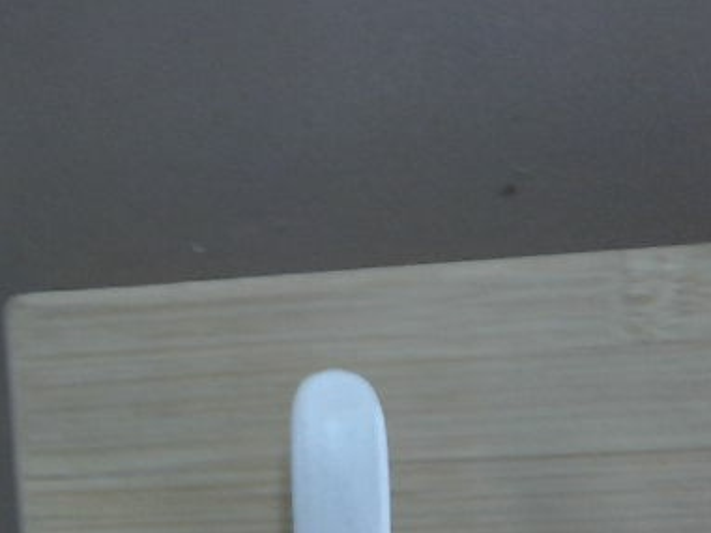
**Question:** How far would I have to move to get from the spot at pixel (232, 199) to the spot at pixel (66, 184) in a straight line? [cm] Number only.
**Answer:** 4.3

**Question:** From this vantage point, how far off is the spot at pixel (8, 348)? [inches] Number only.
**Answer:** 7.8

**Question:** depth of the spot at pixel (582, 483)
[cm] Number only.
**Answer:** 19.5

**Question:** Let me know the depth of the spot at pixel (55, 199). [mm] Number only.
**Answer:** 211

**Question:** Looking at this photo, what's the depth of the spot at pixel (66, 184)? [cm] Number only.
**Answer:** 21.1

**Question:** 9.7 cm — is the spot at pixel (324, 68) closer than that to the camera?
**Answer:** No.

